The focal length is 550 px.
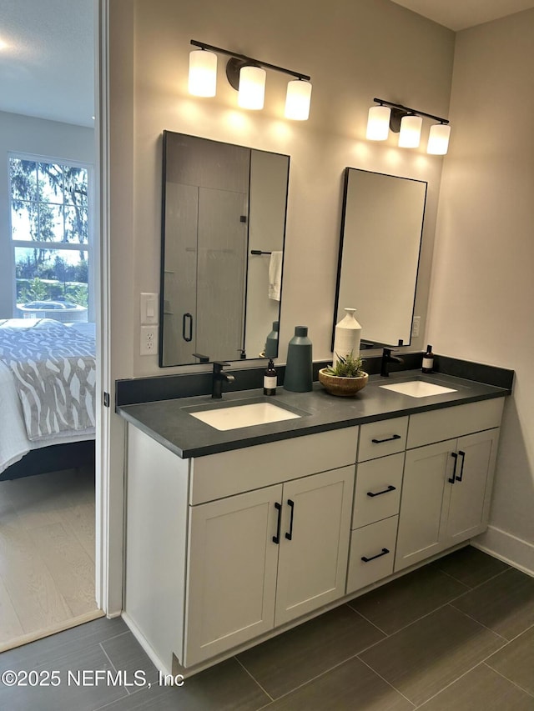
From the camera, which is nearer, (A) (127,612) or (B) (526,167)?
(A) (127,612)

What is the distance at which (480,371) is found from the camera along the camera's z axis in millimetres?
2795

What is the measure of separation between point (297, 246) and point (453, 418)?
3.43 feet

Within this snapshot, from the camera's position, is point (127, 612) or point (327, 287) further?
point (327, 287)

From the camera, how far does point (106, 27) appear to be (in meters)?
1.80

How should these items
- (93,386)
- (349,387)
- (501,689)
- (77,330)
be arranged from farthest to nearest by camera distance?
1. (77,330)
2. (93,386)
3. (349,387)
4. (501,689)

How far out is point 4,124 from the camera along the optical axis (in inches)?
207

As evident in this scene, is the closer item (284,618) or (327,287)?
(284,618)

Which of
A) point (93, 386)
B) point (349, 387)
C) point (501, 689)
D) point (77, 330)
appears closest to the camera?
point (501, 689)

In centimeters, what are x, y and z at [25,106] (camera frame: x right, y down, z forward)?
(-221, -228, 499)

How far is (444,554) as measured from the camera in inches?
108

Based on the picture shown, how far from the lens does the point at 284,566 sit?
76.8 inches

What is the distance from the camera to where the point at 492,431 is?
2.69 m

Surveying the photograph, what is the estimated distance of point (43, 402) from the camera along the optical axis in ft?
10.0

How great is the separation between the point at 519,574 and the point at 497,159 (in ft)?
6.61

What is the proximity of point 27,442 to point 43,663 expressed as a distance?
1357mm

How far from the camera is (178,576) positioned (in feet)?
5.72

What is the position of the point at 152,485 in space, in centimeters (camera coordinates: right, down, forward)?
(-40, 45, 188)

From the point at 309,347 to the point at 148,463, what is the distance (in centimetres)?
86

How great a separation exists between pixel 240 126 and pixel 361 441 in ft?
4.36

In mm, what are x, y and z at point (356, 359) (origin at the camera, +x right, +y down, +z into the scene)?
(405, 19, 2463)

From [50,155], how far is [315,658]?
5314 mm

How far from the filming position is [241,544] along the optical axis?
5.96ft
